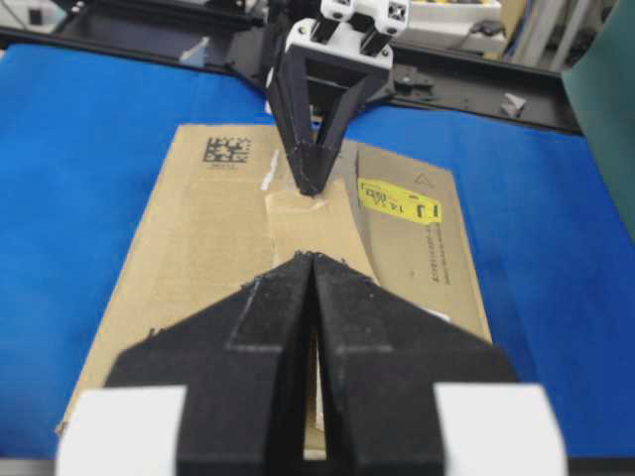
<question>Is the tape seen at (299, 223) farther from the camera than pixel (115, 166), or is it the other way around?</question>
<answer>pixel (115, 166)</answer>
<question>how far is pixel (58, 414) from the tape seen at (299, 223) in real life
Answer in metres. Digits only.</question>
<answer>0.190</answer>
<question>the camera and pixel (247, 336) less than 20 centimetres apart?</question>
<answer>yes</answer>
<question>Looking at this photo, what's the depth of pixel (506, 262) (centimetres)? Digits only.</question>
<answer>58.4</answer>
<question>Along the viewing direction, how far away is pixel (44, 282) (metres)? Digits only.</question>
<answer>0.475</answer>
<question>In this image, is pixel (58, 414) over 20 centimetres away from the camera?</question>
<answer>yes</answer>
